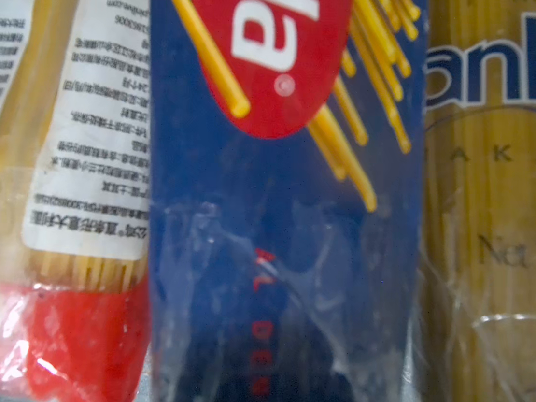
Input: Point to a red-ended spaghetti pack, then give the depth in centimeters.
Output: (43,200), 9.4 cm
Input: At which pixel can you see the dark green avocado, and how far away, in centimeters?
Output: not in view
